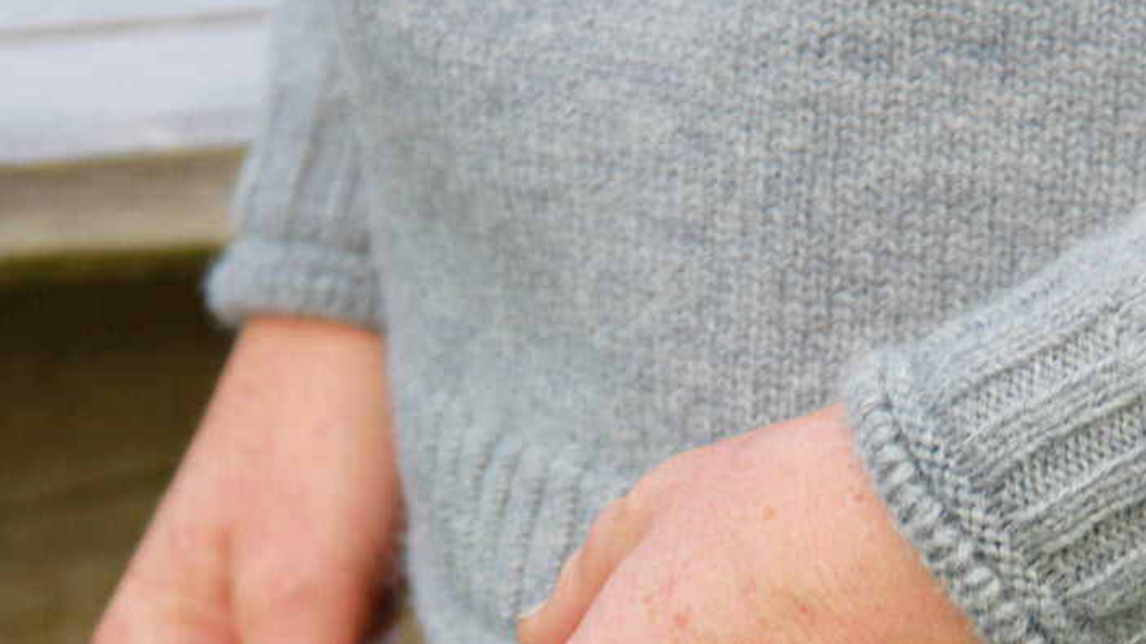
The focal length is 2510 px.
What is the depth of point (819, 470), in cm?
65.8
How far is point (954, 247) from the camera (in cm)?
70.9
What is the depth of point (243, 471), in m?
0.90
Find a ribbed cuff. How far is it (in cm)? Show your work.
Pixel: (294, 282)
Edge pixels: (209, 276), (379, 291)
Size in the image = sqrt((379 - 209)^2 + (291 - 276)^2) = 171 px
True size ≈ 6.0 cm
Depth = focal length * true size / size in the image = 2510 * 6.0 / 171 = 88.1 cm
